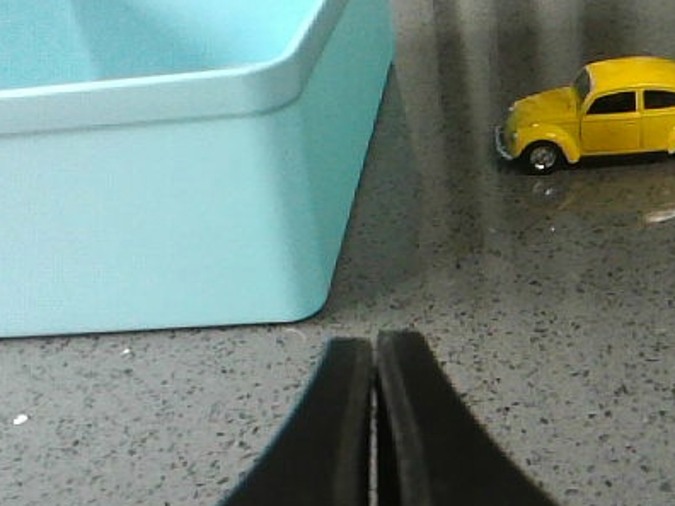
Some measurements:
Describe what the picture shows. A light blue open container and a yellow toy car sit on a speckled grey surface, with dark gripper fingers at the bottom edge.
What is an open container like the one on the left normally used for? Holding or storing things
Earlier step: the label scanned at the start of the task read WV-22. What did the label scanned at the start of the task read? The label read WV-22.
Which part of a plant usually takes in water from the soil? The roots
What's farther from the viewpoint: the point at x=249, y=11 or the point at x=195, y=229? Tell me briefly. The point at x=249, y=11 lies farther out.
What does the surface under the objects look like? It is a shiny, dark grey speckled surface.
